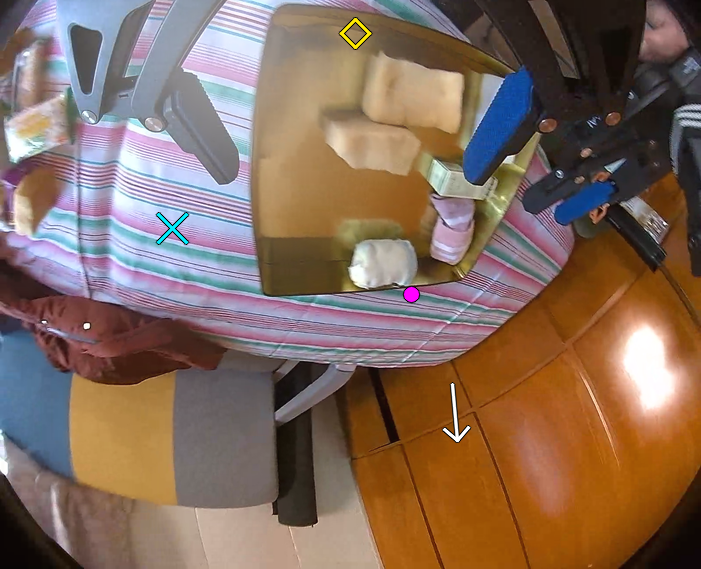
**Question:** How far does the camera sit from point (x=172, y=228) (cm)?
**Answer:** 24.5 centimeters or so.

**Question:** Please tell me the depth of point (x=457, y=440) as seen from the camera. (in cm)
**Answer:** About 75.7 centimeters from the camera.

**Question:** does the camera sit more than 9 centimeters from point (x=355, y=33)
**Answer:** yes

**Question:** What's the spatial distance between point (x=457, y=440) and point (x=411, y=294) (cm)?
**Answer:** About 72.4 centimeters, straight-line.

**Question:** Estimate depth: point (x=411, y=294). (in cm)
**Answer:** I'd say 44.1 centimeters.

